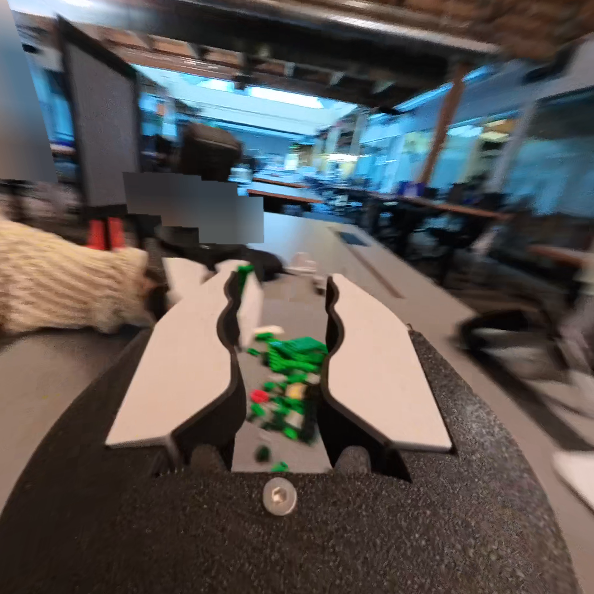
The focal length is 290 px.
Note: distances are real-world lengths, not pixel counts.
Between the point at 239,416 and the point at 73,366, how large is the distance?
11.53 inches

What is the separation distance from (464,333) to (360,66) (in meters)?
5.593

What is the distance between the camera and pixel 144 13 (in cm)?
383.9

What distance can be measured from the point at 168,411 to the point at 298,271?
66.0 centimetres

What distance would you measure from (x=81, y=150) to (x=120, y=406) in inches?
24.49

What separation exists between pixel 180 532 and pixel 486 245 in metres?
3.478

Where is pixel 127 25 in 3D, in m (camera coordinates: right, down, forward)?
(-2.422, -3.839, 3.980)

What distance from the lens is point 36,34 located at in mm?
3962

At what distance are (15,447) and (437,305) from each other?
29.16 inches

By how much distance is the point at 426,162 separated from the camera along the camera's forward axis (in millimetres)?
4848

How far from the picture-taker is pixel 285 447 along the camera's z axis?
0.242 metres

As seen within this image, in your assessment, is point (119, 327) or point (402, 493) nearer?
point (402, 493)

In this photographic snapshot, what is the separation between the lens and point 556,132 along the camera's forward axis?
14.383 ft

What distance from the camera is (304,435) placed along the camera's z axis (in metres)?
0.248

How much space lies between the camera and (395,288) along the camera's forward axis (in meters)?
0.763

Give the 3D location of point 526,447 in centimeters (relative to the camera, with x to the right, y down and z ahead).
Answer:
(22.4, 14.9, 29.6)

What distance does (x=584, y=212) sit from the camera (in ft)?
12.789

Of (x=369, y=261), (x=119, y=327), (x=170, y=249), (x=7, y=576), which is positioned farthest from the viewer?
(x=369, y=261)

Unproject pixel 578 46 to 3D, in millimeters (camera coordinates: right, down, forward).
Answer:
(3704, -3316, 4042)

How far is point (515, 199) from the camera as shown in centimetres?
490.8

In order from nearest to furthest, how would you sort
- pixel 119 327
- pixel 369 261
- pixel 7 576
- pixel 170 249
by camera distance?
pixel 7 576 < pixel 170 249 < pixel 119 327 < pixel 369 261

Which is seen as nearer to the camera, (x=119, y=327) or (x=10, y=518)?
(x=10, y=518)

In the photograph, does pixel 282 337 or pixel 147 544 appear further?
pixel 282 337
